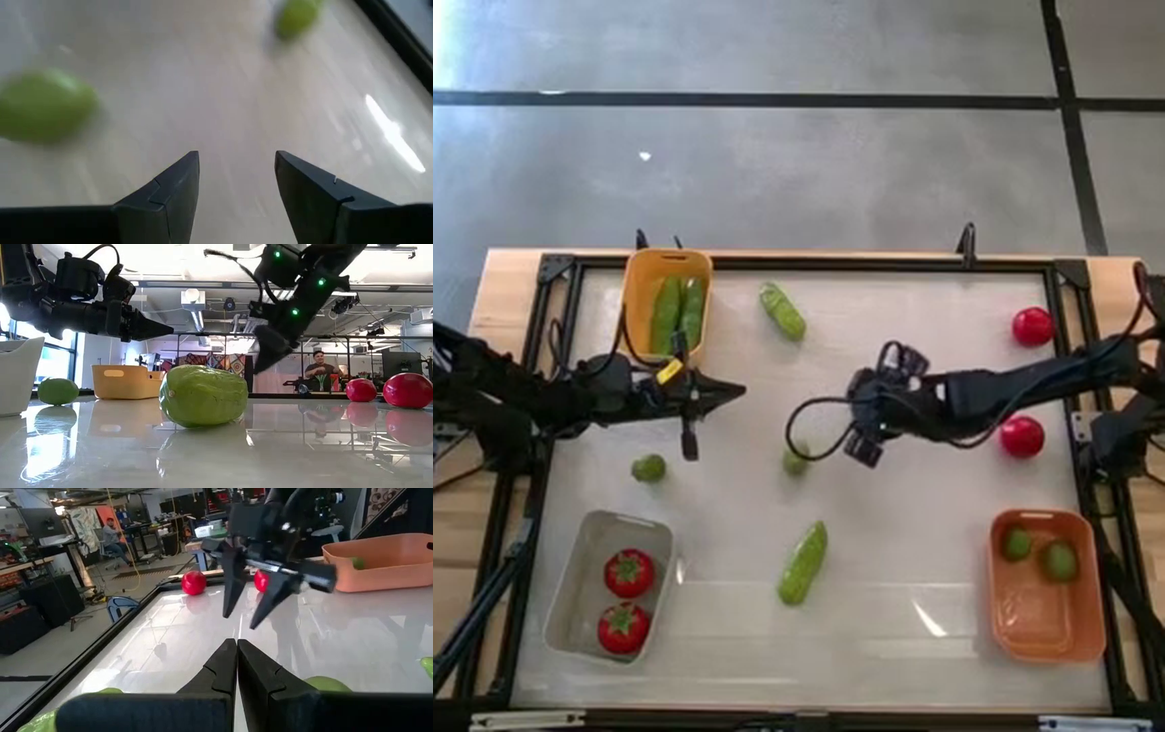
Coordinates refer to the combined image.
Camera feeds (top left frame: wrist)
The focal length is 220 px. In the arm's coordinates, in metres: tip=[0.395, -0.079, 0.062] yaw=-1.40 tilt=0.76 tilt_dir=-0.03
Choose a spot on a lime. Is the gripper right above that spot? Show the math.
Lime: at (44, 105)
Where the gripper would land: (216, 178)
Offset right in the picture: about -0.111 m
Offset up in the picture: about 0.032 m
Picture right, in the arm's axes = (cos(yaw), sin(yaw)) = (cos(-1.40), sin(-1.40)) = (0.170, -0.985)
Picture up, in the arm's axes = (-sin(yaw), cos(yaw)) = (0.985, 0.170)
Move = offset right * picture right + offset up * picture up = -0.111 * (0.170, -0.985) + 0.032 * (0.985, 0.170) = (0.013, 0.115) m
New position = tip + move = (0.395, -0.079) + (0.013, 0.115) = (0.408, 0.036) m
Distance to move = sqrt(0.013^2 + 0.115^2) = 0.116 m
Lined up (within 0.02 m)? 0.116 >= 0.02, so no
